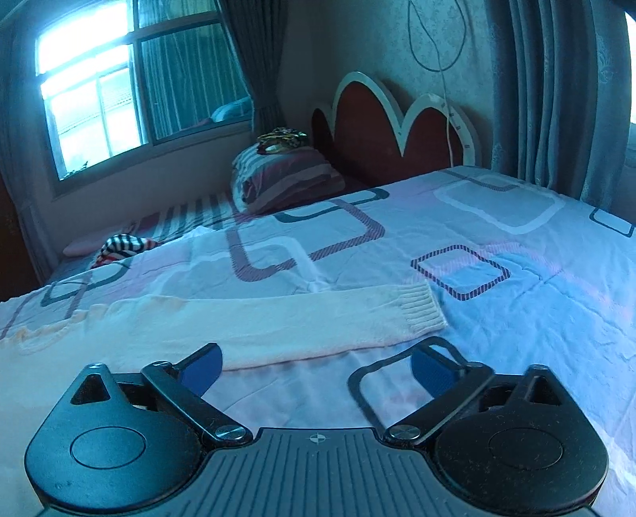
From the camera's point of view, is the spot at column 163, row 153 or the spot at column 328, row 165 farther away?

the spot at column 163, row 153

